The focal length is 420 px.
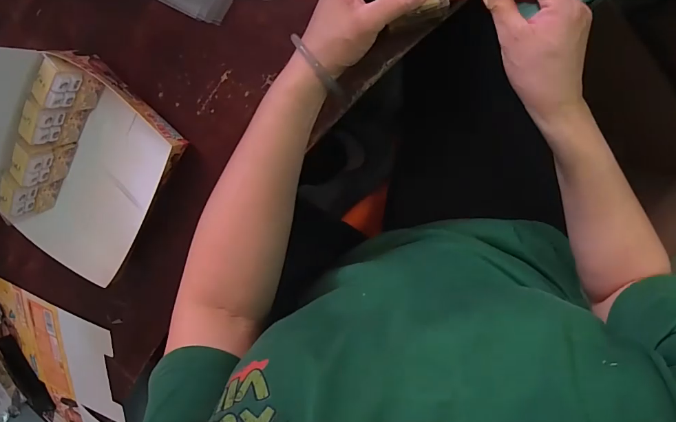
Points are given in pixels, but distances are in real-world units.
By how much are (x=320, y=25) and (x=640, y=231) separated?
12.22 inches

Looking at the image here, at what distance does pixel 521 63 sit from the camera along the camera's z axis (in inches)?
10.27

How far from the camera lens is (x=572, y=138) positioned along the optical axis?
27.3 cm

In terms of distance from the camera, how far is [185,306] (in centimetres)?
32.9

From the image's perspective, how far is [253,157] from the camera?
1.057 ft

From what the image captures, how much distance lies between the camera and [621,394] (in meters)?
0.161

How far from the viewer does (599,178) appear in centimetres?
27.8

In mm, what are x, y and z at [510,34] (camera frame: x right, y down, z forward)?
(112, -126, 258)

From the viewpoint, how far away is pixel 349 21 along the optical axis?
0.939ft

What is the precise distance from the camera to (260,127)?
32.3cm

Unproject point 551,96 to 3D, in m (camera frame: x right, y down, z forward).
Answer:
(0.144, -0.084, 0.261)

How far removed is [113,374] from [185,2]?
51.9 centimetres

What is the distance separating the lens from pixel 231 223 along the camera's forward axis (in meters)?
0.324

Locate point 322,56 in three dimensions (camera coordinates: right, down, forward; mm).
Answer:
(-16, -116, 306)
